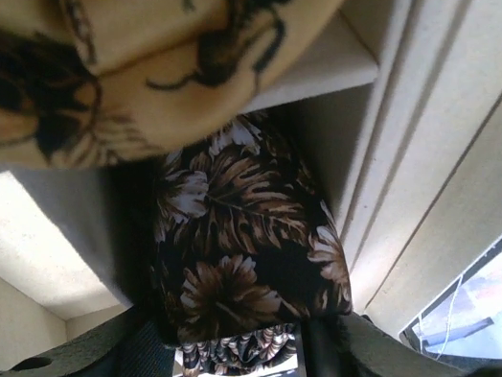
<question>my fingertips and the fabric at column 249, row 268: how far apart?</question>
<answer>~2.6 inches.</answer>
